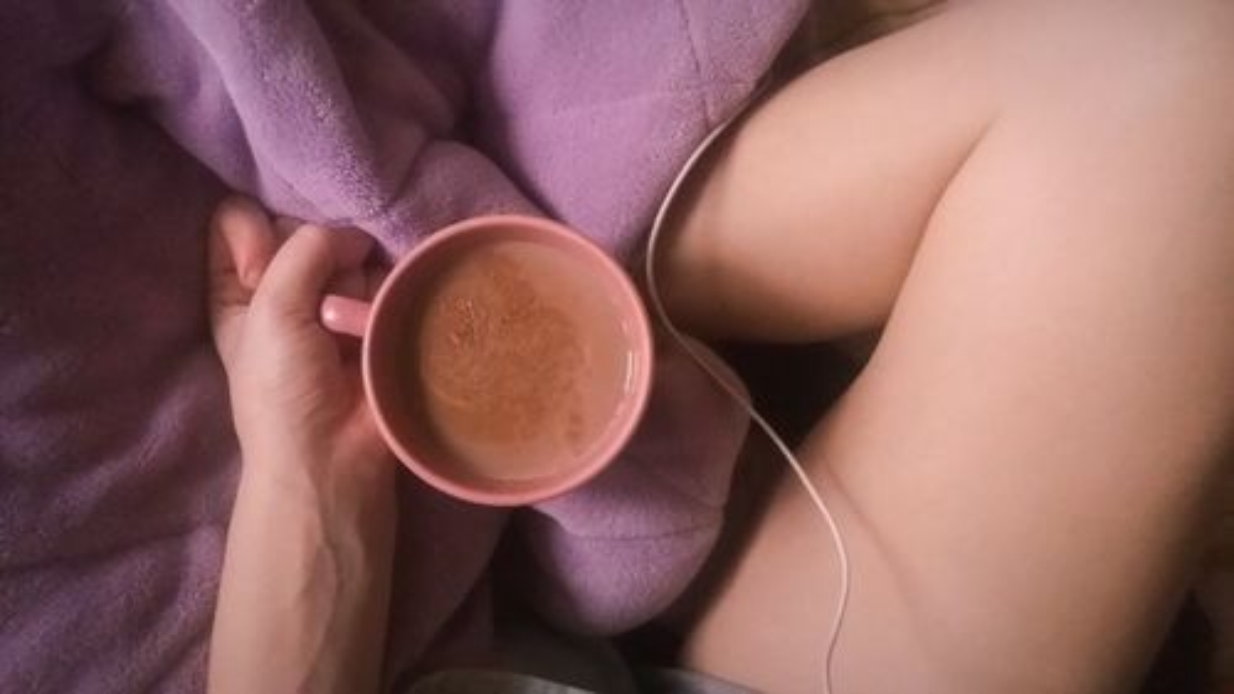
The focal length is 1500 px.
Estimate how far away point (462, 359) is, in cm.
51.5
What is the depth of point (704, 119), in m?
0.56
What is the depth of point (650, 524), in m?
0.58
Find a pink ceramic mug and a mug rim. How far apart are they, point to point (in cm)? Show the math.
Pink ceramic mug: at (396, 356), depth: about 51.0 cm
Mug rim: at (623, 413), depth: about 49.4 cm
Gap across the image: about 8.0 cm
Depth gap = 51.0 - 49.4 = 1.6 cm
Distance = sqrt(gap across the image^2 + depth gap^2) = sqrt(8.0^2 + 1.6^2) = 8.2 cm
